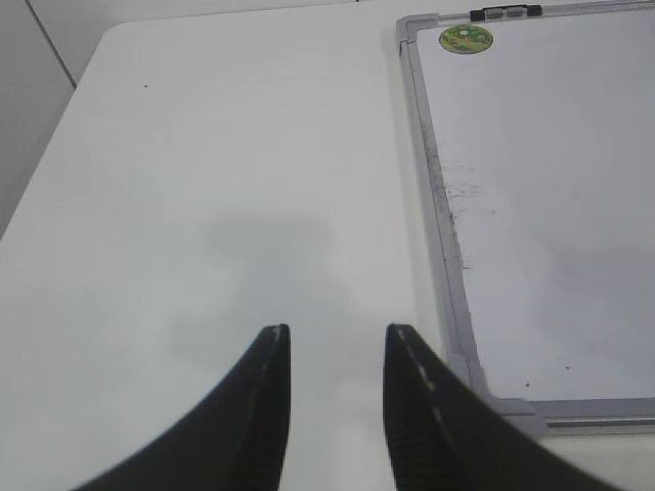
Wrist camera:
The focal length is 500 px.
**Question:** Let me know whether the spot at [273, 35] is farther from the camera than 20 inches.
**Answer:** Yes

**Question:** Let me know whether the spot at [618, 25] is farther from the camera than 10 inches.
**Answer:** Yes

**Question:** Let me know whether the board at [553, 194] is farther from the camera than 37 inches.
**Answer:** No

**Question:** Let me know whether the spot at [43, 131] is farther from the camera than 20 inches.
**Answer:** Yes

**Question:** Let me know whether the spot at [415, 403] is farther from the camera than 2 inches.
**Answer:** Yes

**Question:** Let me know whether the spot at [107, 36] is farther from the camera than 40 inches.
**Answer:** No

